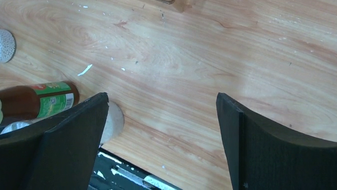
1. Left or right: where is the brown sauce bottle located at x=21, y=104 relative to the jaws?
Left for the brown sauce bottle located at x=21, y=104.
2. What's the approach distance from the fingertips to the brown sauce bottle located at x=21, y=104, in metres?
The brown sauce bottle located at x=21, y=104: 0.055 metres.
